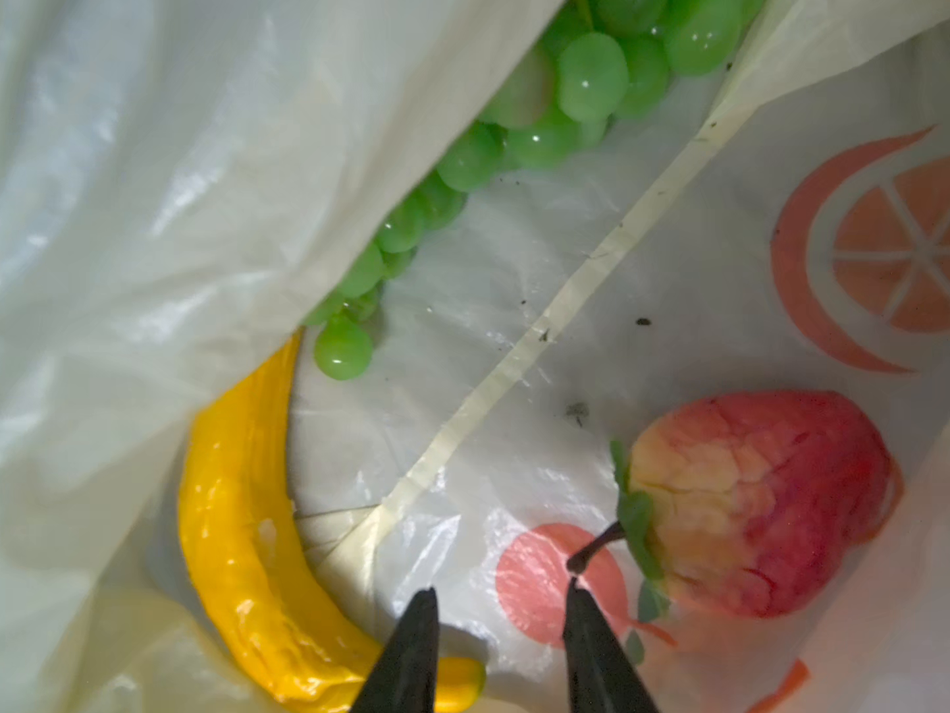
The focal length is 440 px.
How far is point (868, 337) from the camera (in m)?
0.132
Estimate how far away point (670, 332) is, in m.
0.143
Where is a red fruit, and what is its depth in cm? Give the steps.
Pixel: (760, 469)
Opposite edges: (648, 534), (892, 464)
Size in pixels = √((892 - 648)² + (534 - 464)²) = 254 px
Real size ≈ 6.4 cm
Distance from the camera = focal length · real size / size in pixels = 440 · 6.4 / 254 = 11.1 cm
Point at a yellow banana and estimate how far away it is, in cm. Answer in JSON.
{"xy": [291, 637], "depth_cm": 14.3}
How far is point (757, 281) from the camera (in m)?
0.138
